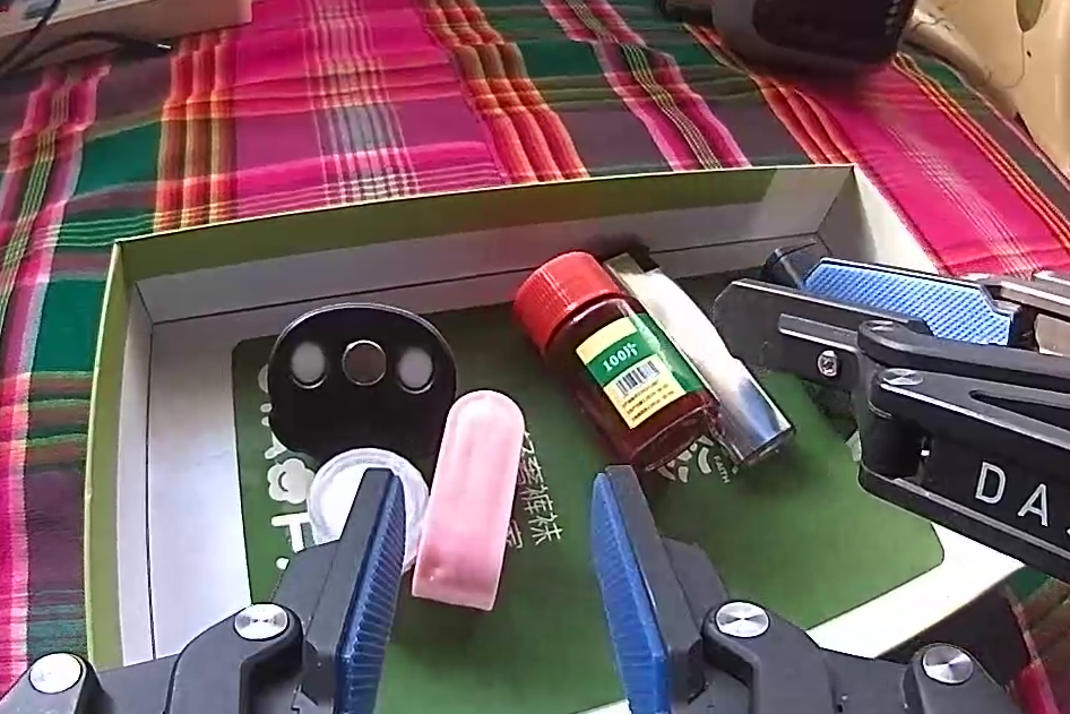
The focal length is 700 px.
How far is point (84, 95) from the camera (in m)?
0.266
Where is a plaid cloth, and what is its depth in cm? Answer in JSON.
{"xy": [440, 72], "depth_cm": 29.4}
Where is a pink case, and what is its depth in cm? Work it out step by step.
Position in the image: (484, 430)
Edges: (450, 604), (494, 392)
Span in the image = sqrt((494 - 450)^2 + (604 - 392)^2) = 217 px
Physical span: about 4.8 cm
Distance = focal length * physical span / span in the image = 700 * 4.8 / 217 = 15.5 cm
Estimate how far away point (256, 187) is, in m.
0.236
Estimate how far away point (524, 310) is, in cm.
18.6
